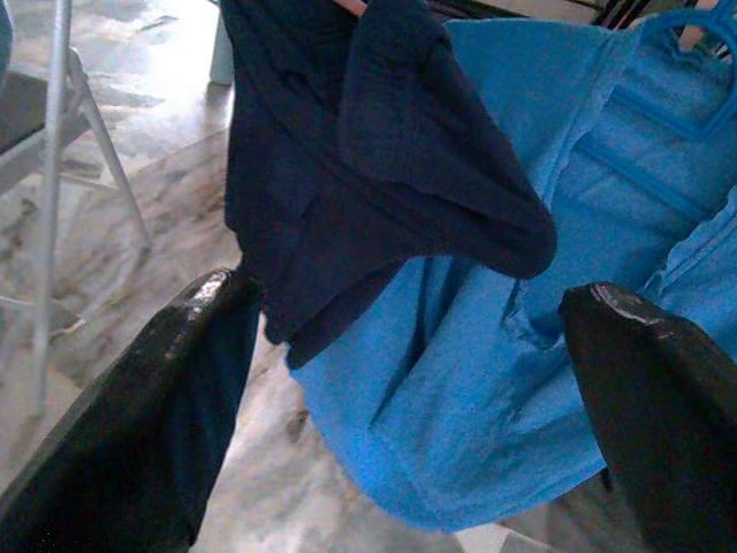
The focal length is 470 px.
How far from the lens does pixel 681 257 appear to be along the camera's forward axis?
314 millimetres

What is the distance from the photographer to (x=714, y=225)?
0.979 feet

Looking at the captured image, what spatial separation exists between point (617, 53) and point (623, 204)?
102 mm

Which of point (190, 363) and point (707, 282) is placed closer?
point (190, 363)

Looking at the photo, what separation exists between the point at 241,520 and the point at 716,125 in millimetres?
793

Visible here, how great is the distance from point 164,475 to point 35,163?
763 mm

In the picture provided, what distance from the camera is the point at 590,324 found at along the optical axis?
8.9 cm

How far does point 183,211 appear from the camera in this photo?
114.5cm

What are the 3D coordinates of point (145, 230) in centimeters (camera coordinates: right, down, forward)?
(-49.1, -8.8, 101.7)

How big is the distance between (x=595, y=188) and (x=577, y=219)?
0.025m

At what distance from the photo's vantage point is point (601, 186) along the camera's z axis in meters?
0.338

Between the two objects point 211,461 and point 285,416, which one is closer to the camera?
point 211,461

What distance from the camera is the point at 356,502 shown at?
2.622 feet

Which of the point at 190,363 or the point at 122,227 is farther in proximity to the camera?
the point at 122,227

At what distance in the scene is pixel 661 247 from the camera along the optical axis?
329 millimetres

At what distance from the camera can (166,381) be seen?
0.062 meters

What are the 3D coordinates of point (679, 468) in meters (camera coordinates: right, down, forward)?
(0.044, 0.028, 0.067)

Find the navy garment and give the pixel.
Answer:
(369, 184)
